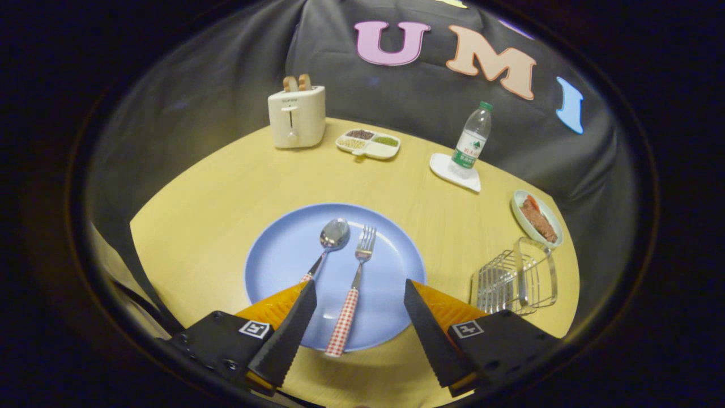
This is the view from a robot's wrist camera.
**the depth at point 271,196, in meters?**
0.299 m

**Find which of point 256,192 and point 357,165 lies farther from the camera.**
Point 357,165

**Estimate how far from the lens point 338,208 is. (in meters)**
0.265 m

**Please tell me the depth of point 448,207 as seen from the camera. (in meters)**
0.333 m

